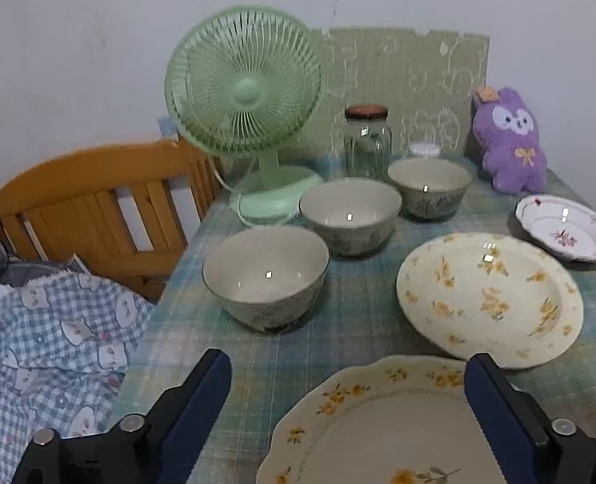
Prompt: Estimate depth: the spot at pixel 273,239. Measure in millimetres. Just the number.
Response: 378

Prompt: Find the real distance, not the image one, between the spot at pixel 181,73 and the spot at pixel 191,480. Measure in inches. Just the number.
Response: 17.5

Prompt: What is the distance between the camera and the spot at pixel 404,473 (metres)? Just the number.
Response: 0.199

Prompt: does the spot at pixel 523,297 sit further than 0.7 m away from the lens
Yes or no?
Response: no

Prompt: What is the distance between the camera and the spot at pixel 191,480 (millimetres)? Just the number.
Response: 221

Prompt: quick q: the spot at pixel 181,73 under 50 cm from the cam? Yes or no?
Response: yes

